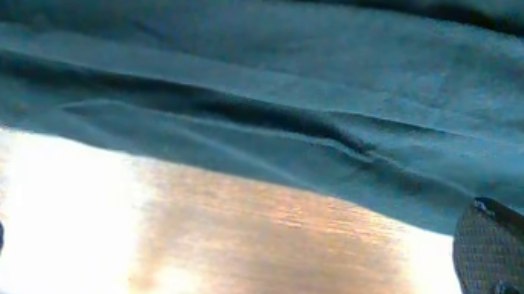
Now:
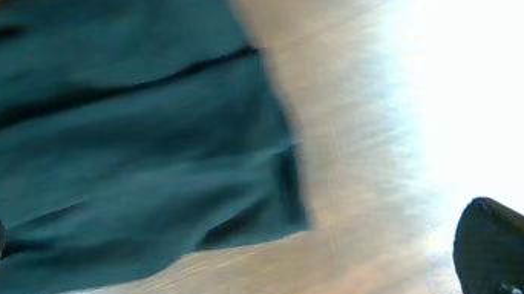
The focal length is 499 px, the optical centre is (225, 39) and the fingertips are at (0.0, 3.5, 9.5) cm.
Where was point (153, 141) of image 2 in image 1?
out of view
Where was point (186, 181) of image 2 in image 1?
out of view
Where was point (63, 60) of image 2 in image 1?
out of view
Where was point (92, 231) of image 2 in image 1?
[419, 162]
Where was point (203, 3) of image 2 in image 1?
out of view
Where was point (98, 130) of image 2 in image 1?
out of view
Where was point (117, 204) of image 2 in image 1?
[472, 152]
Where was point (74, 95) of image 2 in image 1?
out of view
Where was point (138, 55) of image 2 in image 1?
out of view
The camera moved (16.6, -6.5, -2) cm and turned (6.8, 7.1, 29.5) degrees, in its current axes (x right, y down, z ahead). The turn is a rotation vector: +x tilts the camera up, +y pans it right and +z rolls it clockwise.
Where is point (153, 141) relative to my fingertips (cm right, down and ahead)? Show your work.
In image 1: out of view, so can't triangulate
Depth ≈ 24.3 cm
Right of the camera = (x - centre x) × depth / focal length = (153 - 225) × 24.3 / 499 = -3.5 cm
Down from the camera = (y - centre y) × depth / focal length = (141 - 39) × 24.3 / 499 = 5.0 cm
Offset = (right, down, depth) - fingertips = (-3.5, 5.0, 24.3) - (0.0, 3.5, 9.5) = (-3.5, 1.5, 14.8) cm
Would the fingertips close on that exact spot? no
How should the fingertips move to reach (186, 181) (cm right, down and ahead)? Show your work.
In image 1: out of view, so can't triangulate
Depth ≈ 26.1 cm
Right of the camera = (x - centre x) × depth / focal length = (186 - 225) × 26.1 / 499 = -2.0 cm
Down from the camera = (y - centre y) × depth / focal length = (181 - 39) × 26.1 / 499 = 7.4 cm
Offset = (right, down, depth) - fingertips = (-2.0, 7.4, 26.1) - (0.0, 3.5, 9.5) = (-2.0, 3.9, 16.6) cm
Would the fingertips close on that exact spot? no
